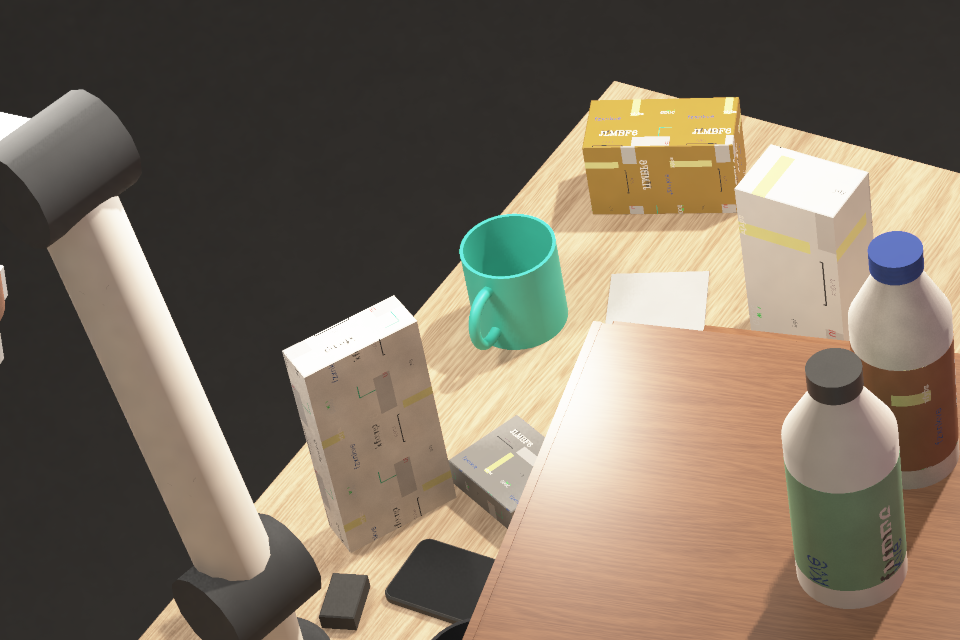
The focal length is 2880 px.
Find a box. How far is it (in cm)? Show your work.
Location: (371, 422)
Endpoints: (307, 441), (435, 407)
Apparent size = sqrt((435 - 307)^2 + (441 - 407)^2) = 132 px
Actual size: about 10.6 cm
Distance = focal length * actual size / apparent size = 2880 * 10.6 / 132 = 231.3 cm
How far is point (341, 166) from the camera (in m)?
4.118
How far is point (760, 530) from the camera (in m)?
1.645
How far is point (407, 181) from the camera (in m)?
4.072
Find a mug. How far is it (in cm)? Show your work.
Location: (513, 283)
Endpoints: (506, 214), (521, 349)
Apparent size = sqrt((521 - 506)^2 + (349 - 214)^2) = 136 px
Actual size: about 11.9 cm
Distance = focal length * actual size / apparent size = 2880 * 11.9 / 136 = 252.0 cm
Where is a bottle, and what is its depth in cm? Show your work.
Location: (844, 486)
Endpoints: (786, 483), (900, 473)
Apparent size = sqrt((900 - 786)^2 + (483 - 473)^2) = 114 px
Actual size: about 6.1 cm
Distance = focal length * actual size / apparent size = 2880 * 6.1 / 114 = 154.1 cm
